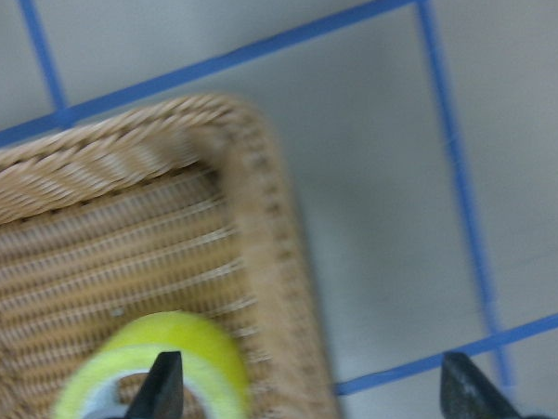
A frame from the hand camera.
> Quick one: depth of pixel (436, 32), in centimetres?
Around 31.3 centimetres
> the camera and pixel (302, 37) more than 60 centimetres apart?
No
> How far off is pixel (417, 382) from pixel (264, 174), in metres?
Around 0.231 metres
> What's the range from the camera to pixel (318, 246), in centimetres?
Around 33.8 centimetres
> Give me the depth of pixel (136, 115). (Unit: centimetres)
Around 23.2 centimetres
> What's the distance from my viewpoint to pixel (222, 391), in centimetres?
Around 26.9 centimetres
